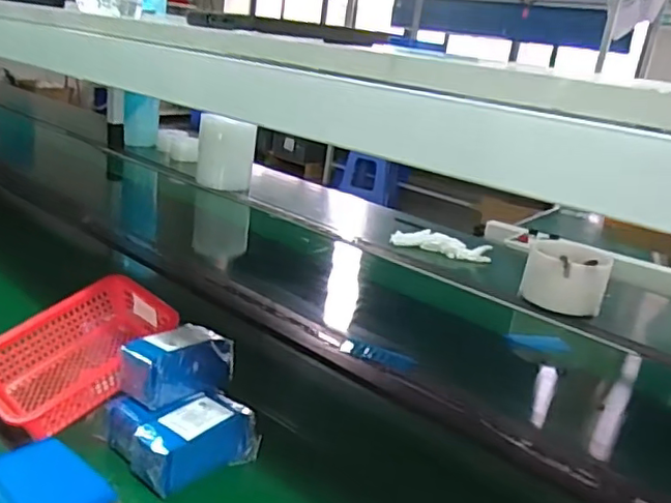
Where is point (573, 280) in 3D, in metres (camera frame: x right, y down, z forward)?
(0.472, 0.059, 1.260)

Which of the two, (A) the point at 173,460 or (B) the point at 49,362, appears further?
(B) the point at 49,362

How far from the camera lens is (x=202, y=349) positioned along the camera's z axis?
0.736 meters

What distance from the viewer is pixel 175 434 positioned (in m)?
0.671

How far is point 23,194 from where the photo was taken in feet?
5.877

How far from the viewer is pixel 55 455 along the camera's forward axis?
59.3cm

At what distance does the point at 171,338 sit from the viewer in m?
0.726

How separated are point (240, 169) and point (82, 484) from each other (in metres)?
1.398

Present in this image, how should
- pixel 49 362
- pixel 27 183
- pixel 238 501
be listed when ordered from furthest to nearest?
1. pixel 27 183
2. pixel 49 362
3. pixel 238 501

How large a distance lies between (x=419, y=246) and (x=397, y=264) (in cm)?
7.9

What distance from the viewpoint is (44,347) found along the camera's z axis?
2.633 feet

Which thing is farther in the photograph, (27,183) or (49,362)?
(27,183)

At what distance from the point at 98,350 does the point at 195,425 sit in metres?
0.252

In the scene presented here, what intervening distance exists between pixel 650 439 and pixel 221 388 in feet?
4.385

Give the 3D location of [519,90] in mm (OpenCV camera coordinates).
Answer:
(88, -77, 303)

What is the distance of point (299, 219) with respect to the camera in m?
1.685

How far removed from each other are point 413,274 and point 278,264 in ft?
2.044

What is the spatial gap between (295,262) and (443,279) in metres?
0.696

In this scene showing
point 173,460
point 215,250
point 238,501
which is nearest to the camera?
point 173,460

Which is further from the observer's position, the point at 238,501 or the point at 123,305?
the point at 123,305

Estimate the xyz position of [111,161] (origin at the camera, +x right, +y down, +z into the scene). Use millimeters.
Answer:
(-786, -314, 2164)

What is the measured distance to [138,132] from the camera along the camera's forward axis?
2.253 meters

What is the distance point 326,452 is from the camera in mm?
949
